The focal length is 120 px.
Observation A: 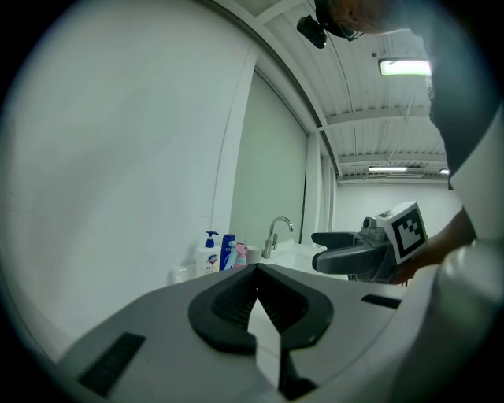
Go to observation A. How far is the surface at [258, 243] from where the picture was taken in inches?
35.2 in
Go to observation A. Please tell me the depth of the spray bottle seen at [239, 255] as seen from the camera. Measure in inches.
12.2 in
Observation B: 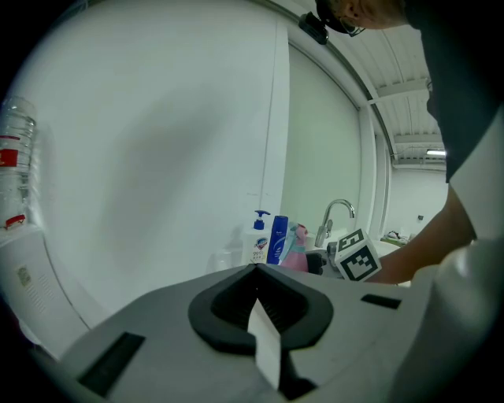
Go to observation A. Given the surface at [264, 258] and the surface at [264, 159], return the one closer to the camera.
the surface at [264, 258]
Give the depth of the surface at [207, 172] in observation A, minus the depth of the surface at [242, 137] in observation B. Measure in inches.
3.5 in
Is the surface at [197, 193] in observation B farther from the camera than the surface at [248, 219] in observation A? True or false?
false
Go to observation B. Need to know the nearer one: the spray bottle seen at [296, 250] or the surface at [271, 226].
the spray bottle seen at [296, 250]
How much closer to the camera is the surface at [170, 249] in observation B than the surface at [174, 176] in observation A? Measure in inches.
2.2 in
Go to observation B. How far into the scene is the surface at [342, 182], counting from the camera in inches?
38.6 in
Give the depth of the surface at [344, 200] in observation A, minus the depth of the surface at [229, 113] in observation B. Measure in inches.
122.6 in
